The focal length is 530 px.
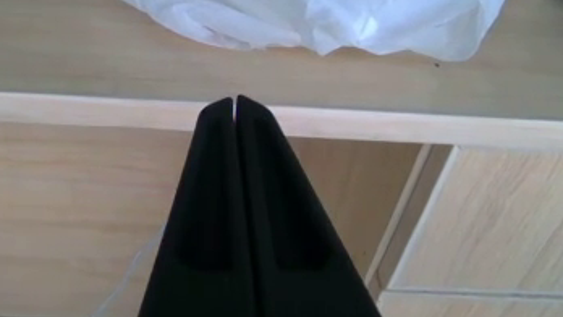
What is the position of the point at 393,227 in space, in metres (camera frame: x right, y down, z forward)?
(0.069, 0.044, 0.356)

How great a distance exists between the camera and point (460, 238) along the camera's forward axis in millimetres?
348

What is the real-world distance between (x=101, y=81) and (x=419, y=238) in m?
0.210

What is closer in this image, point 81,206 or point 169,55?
point 169,55

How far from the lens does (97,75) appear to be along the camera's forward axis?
0.861 feet

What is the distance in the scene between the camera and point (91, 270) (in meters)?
1.020

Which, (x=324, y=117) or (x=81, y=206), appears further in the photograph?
(x=81, y=206)

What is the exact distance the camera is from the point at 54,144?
811 mm

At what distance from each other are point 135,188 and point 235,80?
659mm

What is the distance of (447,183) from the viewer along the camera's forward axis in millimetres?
316

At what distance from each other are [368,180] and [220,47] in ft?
0.504

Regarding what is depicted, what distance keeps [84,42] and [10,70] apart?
0.048m

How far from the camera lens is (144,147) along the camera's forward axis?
0.845 m

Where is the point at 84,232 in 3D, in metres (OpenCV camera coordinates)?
(-0.370, 0.141, 0.945)

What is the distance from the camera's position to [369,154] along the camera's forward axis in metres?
0.391

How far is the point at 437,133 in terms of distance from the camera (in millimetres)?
285

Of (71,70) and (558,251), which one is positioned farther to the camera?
(558,251)

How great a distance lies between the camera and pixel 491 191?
32.8 cm

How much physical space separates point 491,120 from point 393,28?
0.253 feet

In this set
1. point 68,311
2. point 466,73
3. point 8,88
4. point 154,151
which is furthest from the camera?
point 68,311

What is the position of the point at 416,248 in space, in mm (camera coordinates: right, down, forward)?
(80, 55, 343)

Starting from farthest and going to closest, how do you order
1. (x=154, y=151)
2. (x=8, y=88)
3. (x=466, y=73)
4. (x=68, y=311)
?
(x=68, y=311) > (x=154, y=151) > (x=466, y=73) > (x=8, y=88)

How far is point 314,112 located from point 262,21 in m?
0.062
